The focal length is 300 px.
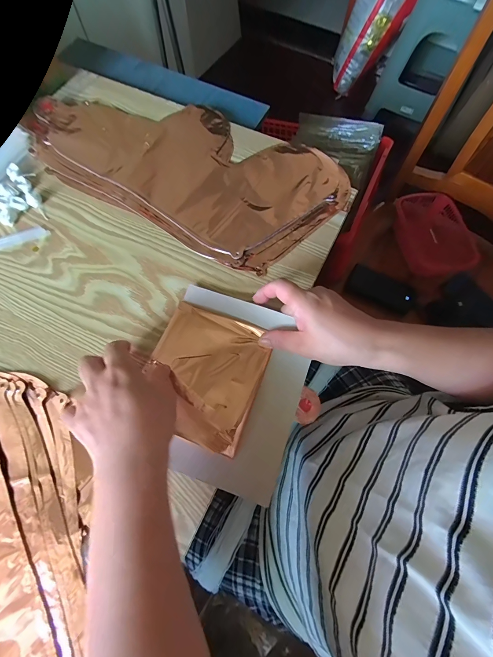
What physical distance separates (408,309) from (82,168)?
2.294 feet

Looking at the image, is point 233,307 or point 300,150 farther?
point 300,150

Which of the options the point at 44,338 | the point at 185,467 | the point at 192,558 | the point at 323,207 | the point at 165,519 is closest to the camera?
the point at 165,519

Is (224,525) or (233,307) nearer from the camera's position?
(233,307)

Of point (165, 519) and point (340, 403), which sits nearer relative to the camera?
point (165, 519)

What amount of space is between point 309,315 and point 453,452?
0.154 metres

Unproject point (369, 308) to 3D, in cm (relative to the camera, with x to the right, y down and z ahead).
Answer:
(29.6, -4.7, 72.3)

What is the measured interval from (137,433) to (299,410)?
17.6 cm

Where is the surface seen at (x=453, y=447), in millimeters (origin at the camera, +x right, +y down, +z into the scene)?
(157, 90, 227)

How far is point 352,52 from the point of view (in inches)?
60.95

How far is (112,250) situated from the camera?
392 mm

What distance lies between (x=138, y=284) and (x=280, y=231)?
19.3cm

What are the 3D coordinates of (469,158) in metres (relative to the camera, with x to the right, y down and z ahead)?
(0.543, -0.413, 0.731)

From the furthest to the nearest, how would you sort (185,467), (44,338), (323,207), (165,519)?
(323,207)
(44,338)
(185,467)
(165,519)

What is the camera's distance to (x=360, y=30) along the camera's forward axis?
147.7 cm

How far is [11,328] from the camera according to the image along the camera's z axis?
0.356 meters

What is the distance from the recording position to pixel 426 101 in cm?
141.5

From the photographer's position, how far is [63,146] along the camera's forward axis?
44.6 centimetres

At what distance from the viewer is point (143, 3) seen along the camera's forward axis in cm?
87.9

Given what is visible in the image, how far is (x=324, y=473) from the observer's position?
1.073 ft

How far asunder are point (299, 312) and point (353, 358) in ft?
0.221

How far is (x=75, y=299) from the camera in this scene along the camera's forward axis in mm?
368

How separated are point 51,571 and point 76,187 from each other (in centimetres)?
45.2
